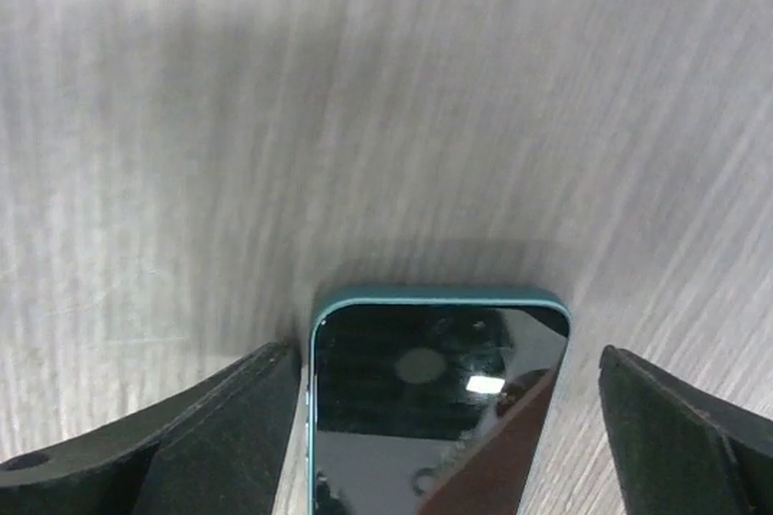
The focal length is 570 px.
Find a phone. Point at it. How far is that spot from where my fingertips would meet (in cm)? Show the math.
Where the fingertips would meet: pixel (447, 362), depth ≈ 14.9 cm
Phone: pixel (432, 379), depth ≈ 15.6 cm
Forward = object depth − fingertip depth = 15.6 − 14.9 = 0.7 cm
Right of the fingertips ≈ -0.4 cm
Down from the fingertips ≈ 0.6 cm
Straight-line distance = √(forward² + right² + down²) = √(0.7² + (-0.4)² + 0.6²) = 1.0 cm
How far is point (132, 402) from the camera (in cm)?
14.9
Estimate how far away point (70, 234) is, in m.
0.125
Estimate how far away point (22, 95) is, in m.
0.110
